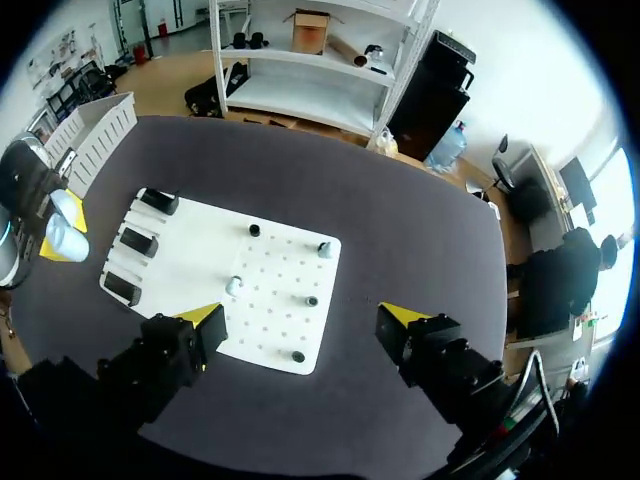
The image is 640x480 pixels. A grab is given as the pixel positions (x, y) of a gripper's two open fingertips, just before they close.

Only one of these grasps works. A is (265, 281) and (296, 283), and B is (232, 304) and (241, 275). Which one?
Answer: B

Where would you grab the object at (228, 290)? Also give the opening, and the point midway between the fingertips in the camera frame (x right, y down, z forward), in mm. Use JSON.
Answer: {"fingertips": [[222, 288], [252, 291]], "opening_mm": 32, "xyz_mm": [-72, 58, 203]}

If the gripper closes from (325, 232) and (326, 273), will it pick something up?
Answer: Yes

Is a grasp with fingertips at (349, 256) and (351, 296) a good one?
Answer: No

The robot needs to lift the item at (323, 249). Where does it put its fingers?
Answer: [[325, 237], [325, 267]]

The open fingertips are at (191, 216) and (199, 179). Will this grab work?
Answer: No

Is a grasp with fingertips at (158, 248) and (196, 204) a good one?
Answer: No

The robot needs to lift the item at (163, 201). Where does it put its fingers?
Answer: [[156, 219], [171, 192]]

